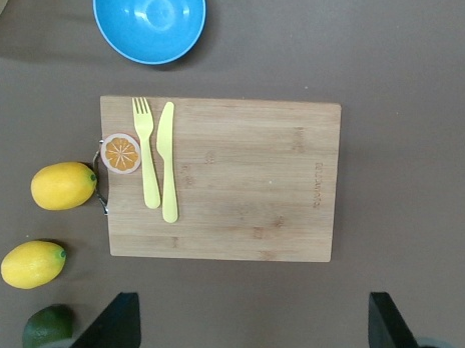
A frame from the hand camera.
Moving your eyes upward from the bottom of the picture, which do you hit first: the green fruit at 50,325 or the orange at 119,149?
the green fruit
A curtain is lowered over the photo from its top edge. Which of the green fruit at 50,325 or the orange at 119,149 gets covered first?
the orange
